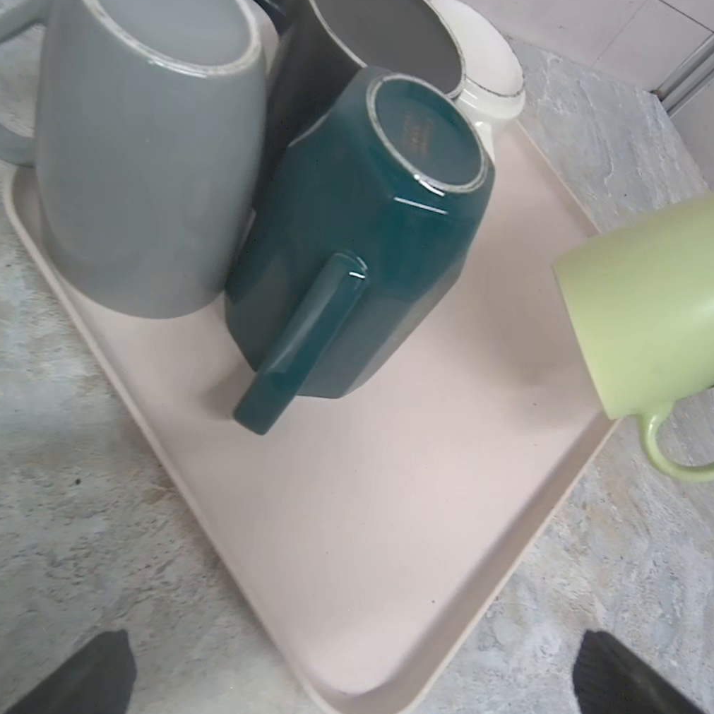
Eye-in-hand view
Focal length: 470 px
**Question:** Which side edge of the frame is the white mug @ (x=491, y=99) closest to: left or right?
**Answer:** right

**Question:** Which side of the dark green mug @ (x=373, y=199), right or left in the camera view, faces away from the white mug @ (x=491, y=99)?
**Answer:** left

